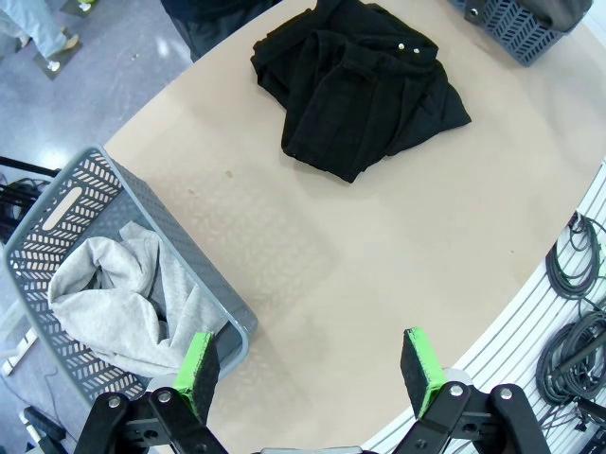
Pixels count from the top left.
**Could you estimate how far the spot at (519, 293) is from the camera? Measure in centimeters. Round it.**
Somewhere near 56cm.

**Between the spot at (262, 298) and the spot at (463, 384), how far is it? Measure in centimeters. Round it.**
Around 37cm.

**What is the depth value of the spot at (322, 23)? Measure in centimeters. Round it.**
It's about 39cm away.

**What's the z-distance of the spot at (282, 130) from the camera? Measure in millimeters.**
About 467mm from the camera.

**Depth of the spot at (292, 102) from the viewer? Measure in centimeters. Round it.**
42cm from the camera.

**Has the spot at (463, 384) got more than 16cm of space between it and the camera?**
No.

